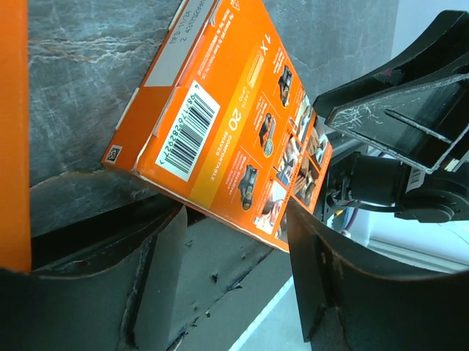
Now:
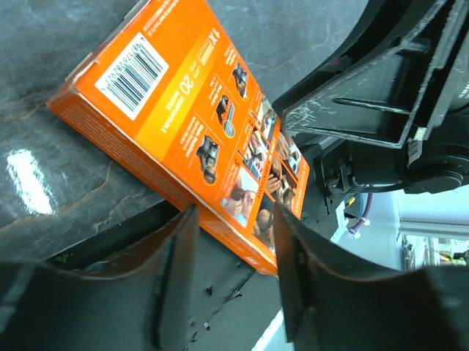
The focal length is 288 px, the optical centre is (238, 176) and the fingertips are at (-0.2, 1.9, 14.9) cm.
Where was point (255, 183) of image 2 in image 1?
[284, 191]
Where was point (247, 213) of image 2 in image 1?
[273, 221]
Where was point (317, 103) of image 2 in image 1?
[369, 109]
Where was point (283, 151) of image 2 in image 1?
[312, 146]
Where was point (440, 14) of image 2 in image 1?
out of view
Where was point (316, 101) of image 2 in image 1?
[369, 107]
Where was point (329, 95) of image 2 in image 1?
[382, 104]
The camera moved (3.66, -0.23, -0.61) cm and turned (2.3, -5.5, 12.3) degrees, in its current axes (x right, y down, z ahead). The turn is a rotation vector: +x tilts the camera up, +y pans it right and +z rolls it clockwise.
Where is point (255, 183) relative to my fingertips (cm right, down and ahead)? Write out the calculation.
Match in image 1: (284, 191)
Lens distortion: small
Without the rotation = (284, 191) rotated by (-2.3, 5.5, -12.3) degrees = (316, 190)
Disparity in x = 316 - 255 = 61 px
Pixels from centre = 316 - 238 = 78 px
Depth = (focal length * move right - pixels from centre * move ahead) / disparity = (288 * 3.66 - 78 * (-0.61)) / 61 = (1054.08 - (-47.58)) / 61 = 1101.66 / 61 = 18.1 cm
Right of the camera = (x - centre x) * depth / focal length = (255 - 238) * 18.1 / 288 = 1.1 cm
Down from the camera = (y - centre y) * depth / focal length = (183 - 176) * 18.1 / 288 = 0.4 cm
From the fingertips = (right, down, depth) - fingertips = (1.1, 0.4, 18.1) - (-0.2, 1.9, 14.9) = (1.3, -1.5, 3.2) cm
If I closed now, would that point be between the fingertips? no
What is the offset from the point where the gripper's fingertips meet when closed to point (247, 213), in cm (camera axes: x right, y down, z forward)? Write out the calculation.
Match in image 1: (273, 221)
Lens distortion: small
Without the rotation = (273, 221) rotated by (-2.3, 5.5, -12.3) degrees = (312, 222)
Disparity in x = 312 - 247 = 65 px
Pixels from centre = 312 - 238 = 74 px
Depth = (focal length * move right - pixels from centre * move ahead) / disparity = (288 * 3.66 - 74 * (-0.61)) / 65 = (1054.08 - (-45.14)) / 65 = 1099.22 / 65 = 16.9 cm
Right of the camera = (x - centre x) * depth / focal length = (247 - 238) * 16.9 / 288 = 0.5 cm
Down from the camera = (y - centre y) * depth / focal length = (213 - 176) * 16.9 / 288 = 2.2 cm
From the fingertips = (right, down, depth) - fingertips = (0.5, 2.2, 16.9) - (-0.2, 1.9, 14.9) = (0.7, 0.3, 2.0) cm
If I closed now, would that point be between the fingertips? maybe
